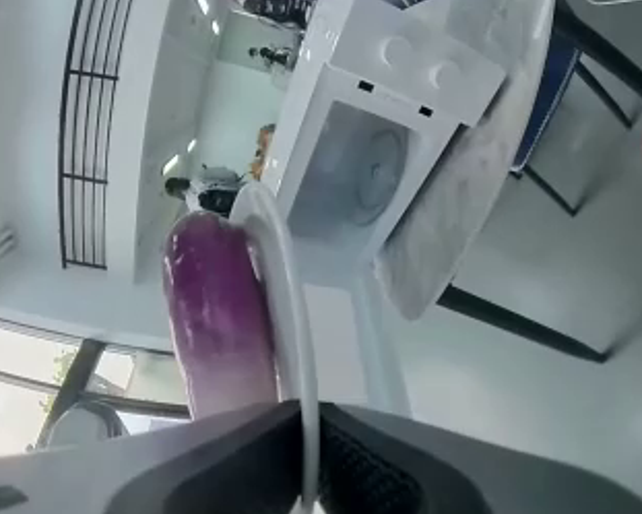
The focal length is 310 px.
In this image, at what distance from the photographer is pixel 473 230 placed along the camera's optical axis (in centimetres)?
42.8

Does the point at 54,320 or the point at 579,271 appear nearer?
the point at 579,271

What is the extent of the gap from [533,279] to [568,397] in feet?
1.401

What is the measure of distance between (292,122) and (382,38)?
0.696 ft

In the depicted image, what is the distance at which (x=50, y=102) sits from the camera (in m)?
3.222

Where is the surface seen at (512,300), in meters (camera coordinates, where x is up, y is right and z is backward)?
(-0.167, 0.740, -1.093)

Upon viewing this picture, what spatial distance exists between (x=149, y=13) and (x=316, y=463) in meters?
4.758

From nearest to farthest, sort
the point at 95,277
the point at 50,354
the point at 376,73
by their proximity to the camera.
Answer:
1. the point at 376,73
2. the point at 50,354
3. the point at 95,277

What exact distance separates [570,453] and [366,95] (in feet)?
3.767

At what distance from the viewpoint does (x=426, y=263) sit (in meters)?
0.520

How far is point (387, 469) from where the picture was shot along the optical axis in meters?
0.070

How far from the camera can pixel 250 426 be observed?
0.083 m

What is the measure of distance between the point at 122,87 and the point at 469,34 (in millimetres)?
4476

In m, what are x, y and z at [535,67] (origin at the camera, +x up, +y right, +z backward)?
(0.260, 0.294, -0.341)

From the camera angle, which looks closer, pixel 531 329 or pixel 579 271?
pixel 531 329

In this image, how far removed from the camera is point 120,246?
440.4 cm

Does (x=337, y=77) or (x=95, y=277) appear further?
(x=95, y=277)

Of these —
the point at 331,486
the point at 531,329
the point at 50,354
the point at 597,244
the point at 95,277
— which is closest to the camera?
the point at 331,486

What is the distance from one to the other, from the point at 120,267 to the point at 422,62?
5.419 metres

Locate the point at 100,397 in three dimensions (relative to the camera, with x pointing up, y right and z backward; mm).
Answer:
(-1767, -2768, -3244)

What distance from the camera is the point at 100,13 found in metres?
2.864

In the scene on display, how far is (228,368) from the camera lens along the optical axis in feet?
0.387

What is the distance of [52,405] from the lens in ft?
9.537
